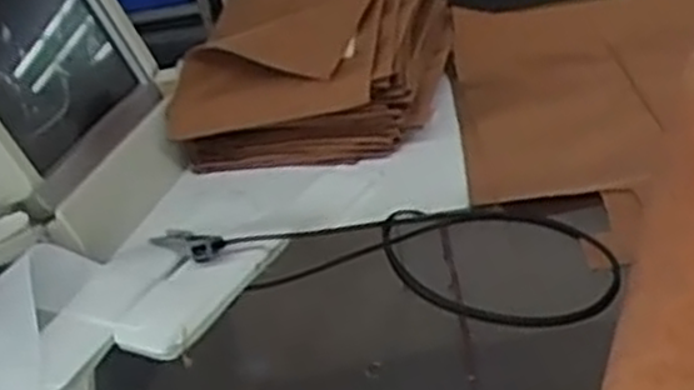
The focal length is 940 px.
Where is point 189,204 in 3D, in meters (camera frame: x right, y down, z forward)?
(-0.102, 0.006, 0.617)

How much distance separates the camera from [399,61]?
2.061 feet

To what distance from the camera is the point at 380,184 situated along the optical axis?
60.6 cm

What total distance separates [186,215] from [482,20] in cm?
28.8

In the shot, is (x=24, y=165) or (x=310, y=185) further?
(x=310, y=185)

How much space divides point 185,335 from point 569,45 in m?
0.397

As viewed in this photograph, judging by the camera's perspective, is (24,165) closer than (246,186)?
Yes

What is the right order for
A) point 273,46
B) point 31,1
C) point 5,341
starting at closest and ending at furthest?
point 5,341
point 31,1
point 273,46

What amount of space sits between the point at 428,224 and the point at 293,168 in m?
0.153

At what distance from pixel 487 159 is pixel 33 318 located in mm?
289

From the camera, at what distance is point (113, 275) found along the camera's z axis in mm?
512

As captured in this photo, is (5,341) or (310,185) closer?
(5,341)

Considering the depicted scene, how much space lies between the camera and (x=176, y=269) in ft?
1.663

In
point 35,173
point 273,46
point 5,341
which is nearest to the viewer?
point 5,341

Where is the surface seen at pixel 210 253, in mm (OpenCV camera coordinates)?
(-72, 31, 500)

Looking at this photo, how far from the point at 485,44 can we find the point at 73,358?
0.403 metres

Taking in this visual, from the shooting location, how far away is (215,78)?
63.5cm

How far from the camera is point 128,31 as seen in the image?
0.619m

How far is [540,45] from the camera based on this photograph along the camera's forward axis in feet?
2.333

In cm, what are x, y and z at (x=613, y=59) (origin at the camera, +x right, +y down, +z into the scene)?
(19.9, -10.1, 69.2)

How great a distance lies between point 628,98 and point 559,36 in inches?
3.95

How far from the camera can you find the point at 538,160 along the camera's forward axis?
588 mm

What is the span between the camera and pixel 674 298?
297mm
